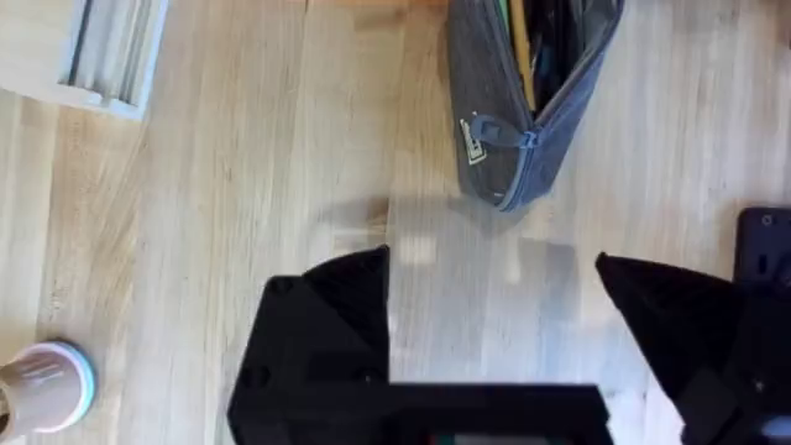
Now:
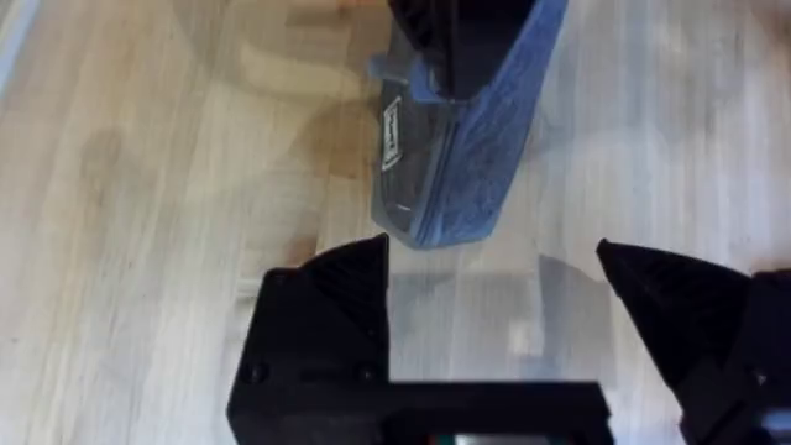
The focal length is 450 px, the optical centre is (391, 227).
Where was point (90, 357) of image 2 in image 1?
[239, 287]
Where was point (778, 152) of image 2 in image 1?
[758, 112]
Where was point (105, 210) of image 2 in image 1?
[233, 184]
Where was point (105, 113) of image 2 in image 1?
[221, 108]
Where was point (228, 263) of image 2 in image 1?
[325, 219]
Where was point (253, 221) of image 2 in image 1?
[340, 188]
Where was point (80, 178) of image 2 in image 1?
[211, 160]
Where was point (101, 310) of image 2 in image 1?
[241, 256]
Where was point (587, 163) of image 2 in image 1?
[597, 130]
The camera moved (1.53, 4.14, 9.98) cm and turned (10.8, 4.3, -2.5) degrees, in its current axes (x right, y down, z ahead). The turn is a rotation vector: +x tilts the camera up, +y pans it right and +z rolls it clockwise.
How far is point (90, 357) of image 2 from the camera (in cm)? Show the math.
Same point in image 1: (239, 287)
Lens distortion: small
With the camera's turn undone = (239, 287) rotated by (-10.8, -4.3, 2.5) degrees = (188, 372)
Shift in x = 188 - 90 = 98 px
Pixels from centre = 188 - 391 = -203 px
Depth = (focal length * move right - pixels from centre * move ahead) / shift = (450 * 1.53 - (-203) * 9.98) / 98 = (688.5 - (-2025.94)) / 98 = 2714.44 / 98 = 27.7 cm
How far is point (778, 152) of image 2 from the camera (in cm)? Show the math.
Same point in image 1: (758, 112)
Lens distortion: small
With the camera's turn undone = (758, 112) rotated by (-10.8, -4.3, 2.5) degrees = (699, 217)
Shift in x = 699 - 778 = -79 px
Pixels from centre = 699 - 391 = 308 px
Depth = (focal length * move right - pixels from centre * move ahead) / shift = (450 * 1.53 - 308 * 9.98) / (-79) = (688.5 - 3073.84) / (-79) = -2385.34 / (-79) = 30.2 cm
